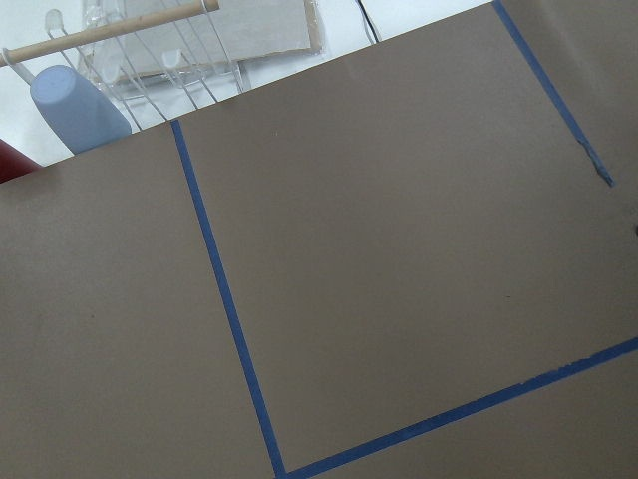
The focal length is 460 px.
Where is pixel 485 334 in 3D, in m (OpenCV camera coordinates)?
(0.157, 0.087, 0.439)

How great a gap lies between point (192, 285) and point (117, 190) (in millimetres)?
147

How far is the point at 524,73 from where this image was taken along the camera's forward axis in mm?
512

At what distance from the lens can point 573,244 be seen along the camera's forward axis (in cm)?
45.4

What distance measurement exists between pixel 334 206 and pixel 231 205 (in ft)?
0.36

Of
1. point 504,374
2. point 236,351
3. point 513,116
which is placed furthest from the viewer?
point 513,116

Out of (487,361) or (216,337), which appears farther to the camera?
(216,337)

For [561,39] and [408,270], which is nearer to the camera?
[408,270]

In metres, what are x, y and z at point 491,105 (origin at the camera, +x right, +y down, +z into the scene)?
(0.188, -0.149, 0.505)

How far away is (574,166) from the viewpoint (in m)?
0.48

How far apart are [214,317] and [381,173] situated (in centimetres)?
23.0

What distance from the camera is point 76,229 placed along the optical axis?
51.2 cm

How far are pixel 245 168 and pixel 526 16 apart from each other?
14.45 inches

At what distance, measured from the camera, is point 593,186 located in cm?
46.9

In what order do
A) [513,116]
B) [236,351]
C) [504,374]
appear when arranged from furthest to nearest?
[513,116]
[236,351]
[504,374]

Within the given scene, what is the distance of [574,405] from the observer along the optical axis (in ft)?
1.36

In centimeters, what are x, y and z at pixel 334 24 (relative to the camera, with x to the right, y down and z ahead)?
(2.2, -31.8, 67.8)

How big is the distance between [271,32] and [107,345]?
47.4 centimetres

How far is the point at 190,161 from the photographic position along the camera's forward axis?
522 mm

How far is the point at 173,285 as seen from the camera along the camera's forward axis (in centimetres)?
48.2

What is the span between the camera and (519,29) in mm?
529

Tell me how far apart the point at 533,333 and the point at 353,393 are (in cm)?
17.8

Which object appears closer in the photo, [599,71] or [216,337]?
[216,337]
